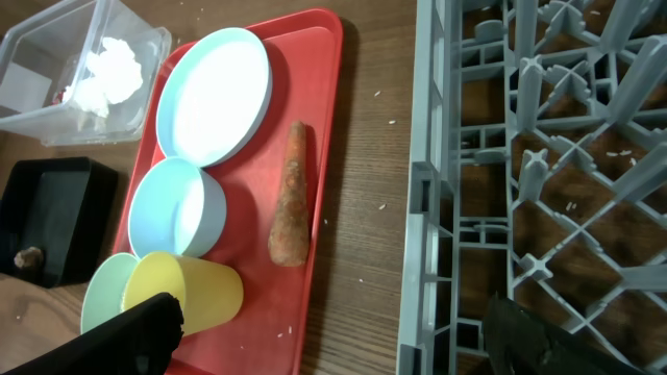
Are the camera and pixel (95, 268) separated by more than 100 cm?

no

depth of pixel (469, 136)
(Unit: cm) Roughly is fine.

~27 cm

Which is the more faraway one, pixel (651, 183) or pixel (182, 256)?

pixel (182, 256)

